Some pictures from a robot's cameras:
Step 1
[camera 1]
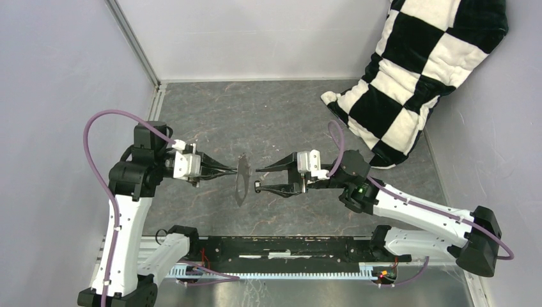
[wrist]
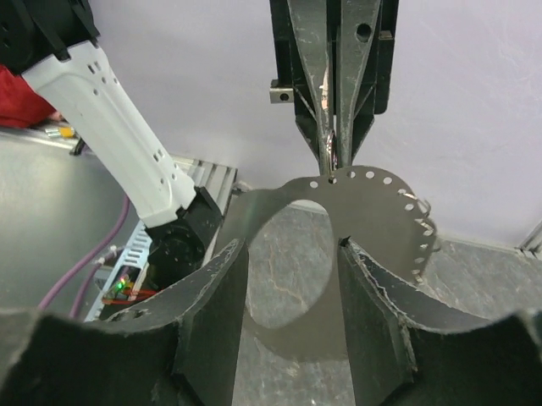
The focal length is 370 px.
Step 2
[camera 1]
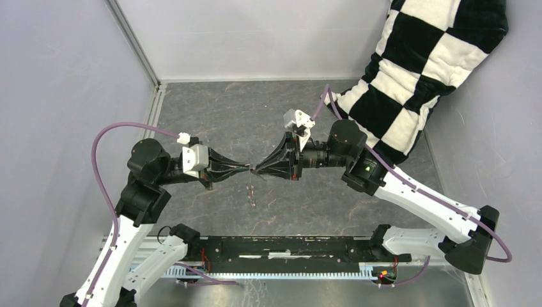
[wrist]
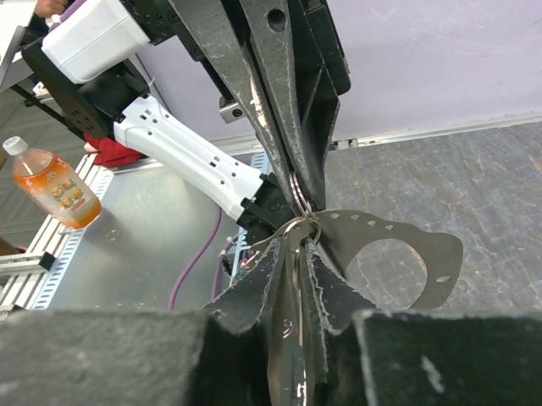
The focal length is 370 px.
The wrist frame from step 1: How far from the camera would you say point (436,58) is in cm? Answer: 60.8 cm
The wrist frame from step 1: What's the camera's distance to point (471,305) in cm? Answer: 61.7 cm
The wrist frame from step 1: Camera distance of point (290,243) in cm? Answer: 64.6 cm
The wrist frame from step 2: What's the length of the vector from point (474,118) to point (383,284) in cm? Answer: 44.1 cm
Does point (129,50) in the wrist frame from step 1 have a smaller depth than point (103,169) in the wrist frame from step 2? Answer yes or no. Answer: yes
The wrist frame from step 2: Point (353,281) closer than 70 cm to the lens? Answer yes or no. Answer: yes
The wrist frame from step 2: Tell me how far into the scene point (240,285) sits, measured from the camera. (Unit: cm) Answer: 9.5 cm
